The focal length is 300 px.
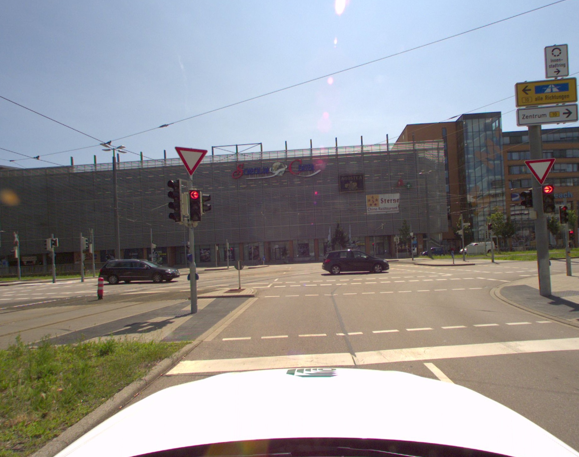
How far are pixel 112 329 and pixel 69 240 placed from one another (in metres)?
77.2

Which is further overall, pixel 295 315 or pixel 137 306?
pixel 137 306

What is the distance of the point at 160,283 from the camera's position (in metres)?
19.1

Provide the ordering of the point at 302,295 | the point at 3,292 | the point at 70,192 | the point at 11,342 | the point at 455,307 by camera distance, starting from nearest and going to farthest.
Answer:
the point at 11,342
the point at 455,307
the point at 302,295
the point at 3,292
the point at 70,192

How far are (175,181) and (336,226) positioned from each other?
48.6m

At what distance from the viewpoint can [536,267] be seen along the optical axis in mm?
17802

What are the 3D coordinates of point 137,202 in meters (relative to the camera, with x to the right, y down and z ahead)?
(-35.51, -5.73, 74.77)

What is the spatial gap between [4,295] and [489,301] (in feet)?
71.2

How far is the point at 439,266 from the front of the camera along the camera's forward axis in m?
22.8

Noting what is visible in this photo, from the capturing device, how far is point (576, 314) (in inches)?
239

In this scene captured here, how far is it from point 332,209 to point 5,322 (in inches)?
2294

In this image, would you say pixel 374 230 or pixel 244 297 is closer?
pixel 244 297

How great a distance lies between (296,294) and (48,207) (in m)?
81.9

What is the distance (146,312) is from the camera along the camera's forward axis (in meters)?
8.46

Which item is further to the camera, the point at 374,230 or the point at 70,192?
the point at 70,192

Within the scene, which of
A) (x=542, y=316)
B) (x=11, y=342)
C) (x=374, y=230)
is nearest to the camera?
(x=11, y=342)

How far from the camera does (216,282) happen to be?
57.7 feet

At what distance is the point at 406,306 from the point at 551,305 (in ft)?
11.2

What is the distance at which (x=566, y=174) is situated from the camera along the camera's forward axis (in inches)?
2569

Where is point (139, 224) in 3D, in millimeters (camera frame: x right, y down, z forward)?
(-32153, -672, 68257)

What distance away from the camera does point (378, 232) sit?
62.2 meters

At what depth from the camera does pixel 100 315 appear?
26.9 feet

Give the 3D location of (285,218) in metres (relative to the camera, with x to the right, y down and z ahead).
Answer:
(-0.67, -2.00, 64.79)
